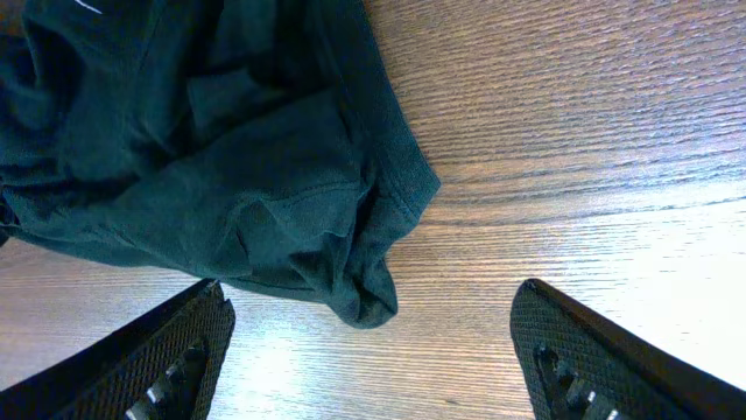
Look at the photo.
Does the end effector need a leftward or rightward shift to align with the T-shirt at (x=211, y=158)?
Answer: Going by the photo, left.
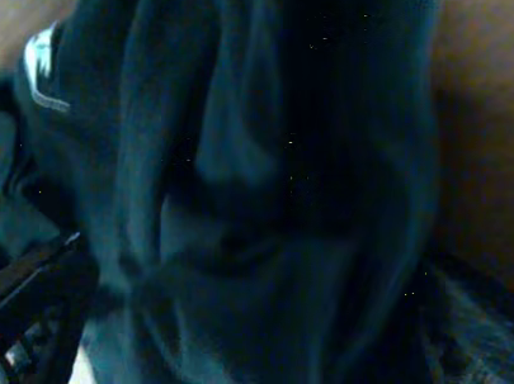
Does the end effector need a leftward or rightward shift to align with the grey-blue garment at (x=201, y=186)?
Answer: Going by the photo, left.
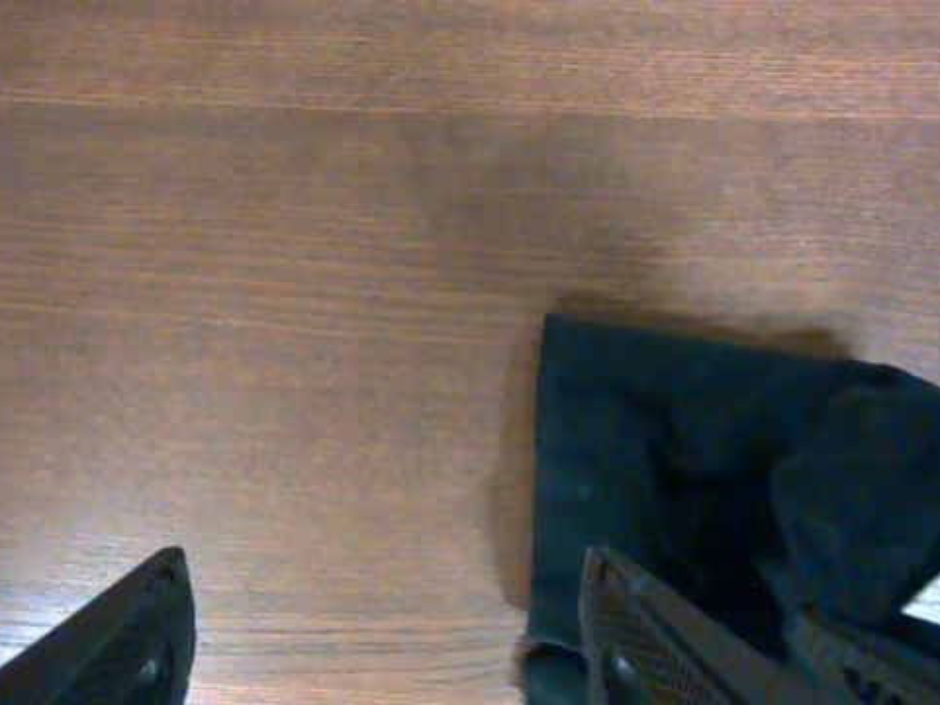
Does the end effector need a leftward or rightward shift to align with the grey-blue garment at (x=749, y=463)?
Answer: Going by the photo, right.
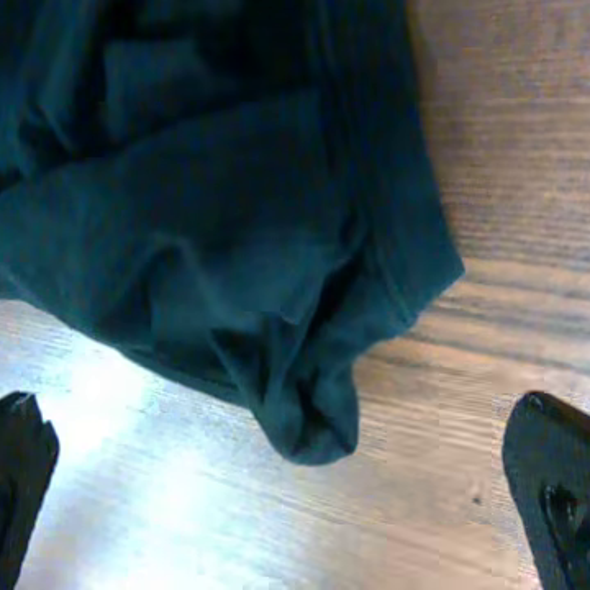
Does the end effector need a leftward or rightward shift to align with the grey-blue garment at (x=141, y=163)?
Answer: Going by the photo, left.
